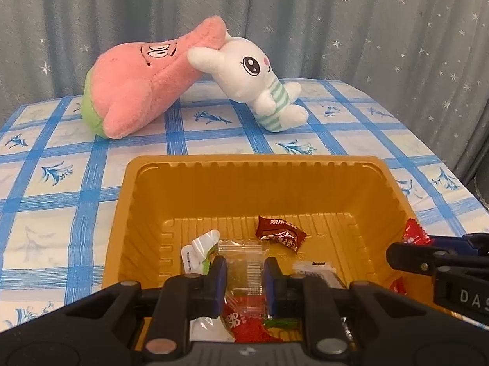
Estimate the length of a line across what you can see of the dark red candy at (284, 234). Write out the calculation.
Real span ≈ 5.0 cm
Endpoints: (257, 224), (303, 242)
Apparent span = √((303 - 257)² + (242 - 224)²) = 49 px
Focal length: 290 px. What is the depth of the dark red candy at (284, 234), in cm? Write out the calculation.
Distance = focal length × real span / apparent span = 290 × 5.0 / 49 = 29.6 cm
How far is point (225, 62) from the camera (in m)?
0.354
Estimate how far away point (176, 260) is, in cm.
26.9
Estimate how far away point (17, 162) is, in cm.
34.9
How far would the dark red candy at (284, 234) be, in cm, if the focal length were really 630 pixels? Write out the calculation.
Distance = focal length × real span / apparent span = 630 × 5.0 / 49 = 64.3 cm
